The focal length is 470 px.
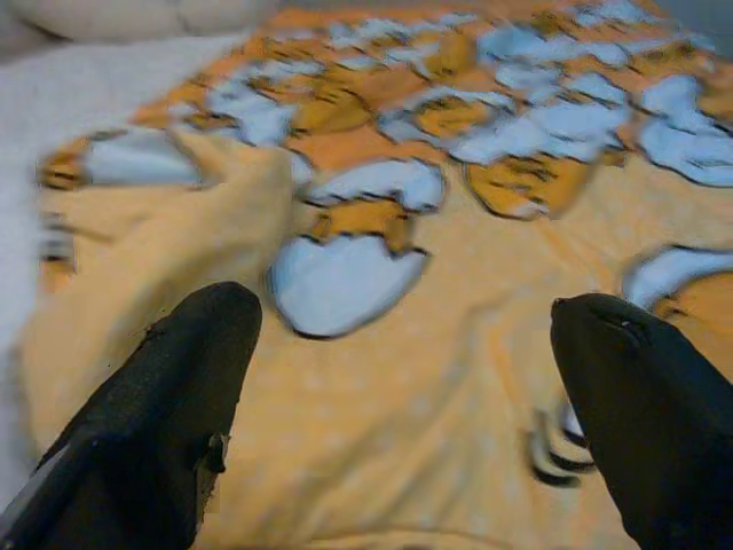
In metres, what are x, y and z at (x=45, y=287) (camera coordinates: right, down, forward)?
(-0.266, 0.005, 0.382)

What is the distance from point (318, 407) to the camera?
28.6cm

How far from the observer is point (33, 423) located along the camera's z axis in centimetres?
25.3

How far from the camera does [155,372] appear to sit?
66 mm

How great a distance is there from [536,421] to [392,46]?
2.701 ft

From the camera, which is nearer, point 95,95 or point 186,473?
point 186,473

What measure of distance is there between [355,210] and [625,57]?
554 mm

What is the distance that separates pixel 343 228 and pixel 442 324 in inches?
5.74

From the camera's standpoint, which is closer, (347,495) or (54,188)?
(347,495)

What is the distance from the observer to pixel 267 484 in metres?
0.262

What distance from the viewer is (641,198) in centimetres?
39.4

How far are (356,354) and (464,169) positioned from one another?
0.827 feet

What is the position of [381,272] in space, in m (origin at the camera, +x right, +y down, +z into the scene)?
(0.009, -0.006, 0.366)

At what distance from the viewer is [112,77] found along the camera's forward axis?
3.263ft

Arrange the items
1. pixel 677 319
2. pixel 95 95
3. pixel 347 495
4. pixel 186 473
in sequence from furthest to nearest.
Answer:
pixel 95 95, pixel 677 319, pixel 347 495, pixel 186 473

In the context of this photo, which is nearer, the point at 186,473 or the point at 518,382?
the point at 186,473

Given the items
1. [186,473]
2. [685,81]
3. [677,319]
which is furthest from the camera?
[685,81]

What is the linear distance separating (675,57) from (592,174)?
404 mm

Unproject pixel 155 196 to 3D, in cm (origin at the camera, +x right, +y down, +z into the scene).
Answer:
(-19.3, -7.5, 41.8)

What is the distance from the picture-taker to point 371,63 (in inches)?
31.92

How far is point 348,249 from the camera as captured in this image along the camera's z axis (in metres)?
0.393

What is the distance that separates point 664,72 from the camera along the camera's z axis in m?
0.628

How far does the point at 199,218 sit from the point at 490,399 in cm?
24.1
